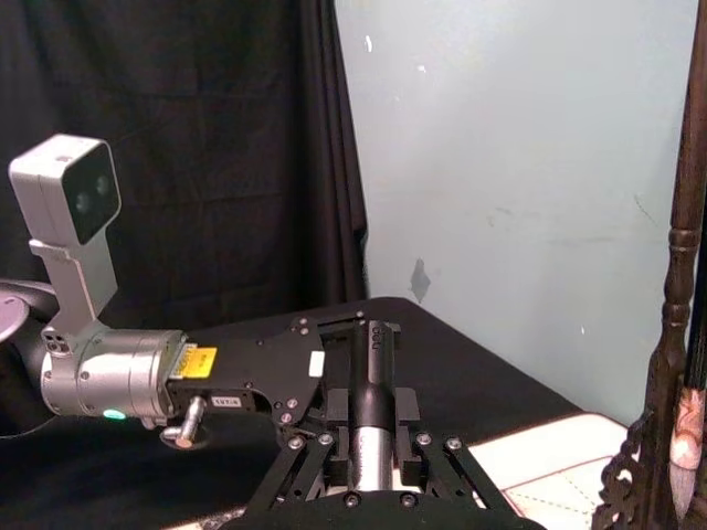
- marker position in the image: <373, 387>
